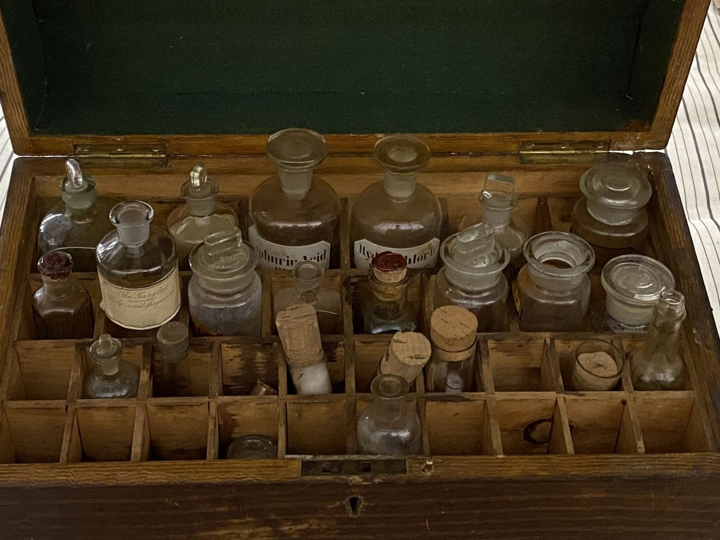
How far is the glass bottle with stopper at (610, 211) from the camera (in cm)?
98.5
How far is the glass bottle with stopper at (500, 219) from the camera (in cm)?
93.5
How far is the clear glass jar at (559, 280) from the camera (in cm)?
94.3
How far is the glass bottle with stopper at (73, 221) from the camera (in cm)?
99.0
